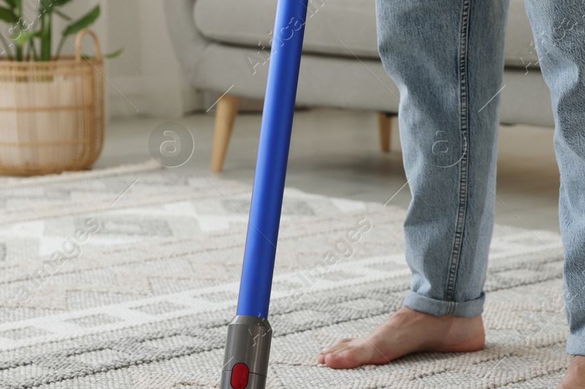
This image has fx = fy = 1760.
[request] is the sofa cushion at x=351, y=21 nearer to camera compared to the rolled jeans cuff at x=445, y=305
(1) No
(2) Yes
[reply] (1)
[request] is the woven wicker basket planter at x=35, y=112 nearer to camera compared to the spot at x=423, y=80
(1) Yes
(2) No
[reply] (2)
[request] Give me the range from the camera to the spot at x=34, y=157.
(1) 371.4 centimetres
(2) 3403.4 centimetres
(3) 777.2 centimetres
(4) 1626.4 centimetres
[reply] (1)
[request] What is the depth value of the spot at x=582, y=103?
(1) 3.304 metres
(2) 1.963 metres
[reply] (2)
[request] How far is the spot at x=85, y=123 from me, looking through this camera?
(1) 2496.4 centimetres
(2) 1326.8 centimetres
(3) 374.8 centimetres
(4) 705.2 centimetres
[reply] (3)
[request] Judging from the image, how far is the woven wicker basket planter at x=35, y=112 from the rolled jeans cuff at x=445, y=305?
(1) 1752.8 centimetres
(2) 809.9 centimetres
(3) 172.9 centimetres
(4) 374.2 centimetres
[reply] (3)
